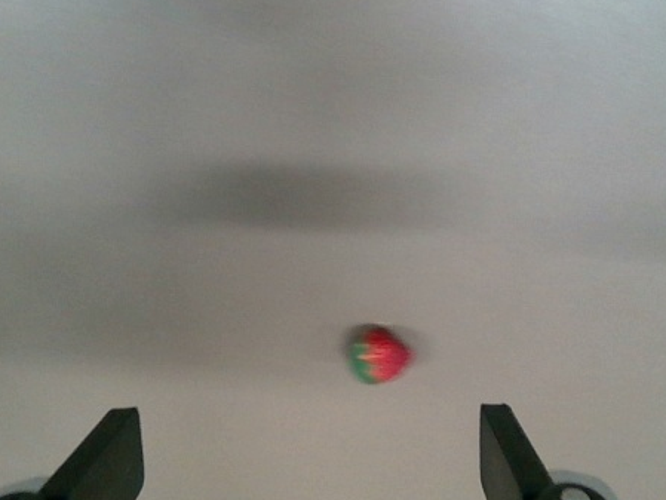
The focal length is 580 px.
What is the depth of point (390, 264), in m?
0.34
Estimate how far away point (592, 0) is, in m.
0.27
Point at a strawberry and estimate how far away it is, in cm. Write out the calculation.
Pixel: (377, 353)
Endpoints: (351, 330), (398, 376)
Size in the image = √((398 − 351)² + (376 − 330)²) = 66 px
Physical size ≈ 4.1 cm
Distance = focal length × physical size / size in the image = 580 × 4.1 / 66 = 36.0 cm
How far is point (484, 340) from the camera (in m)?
0.35
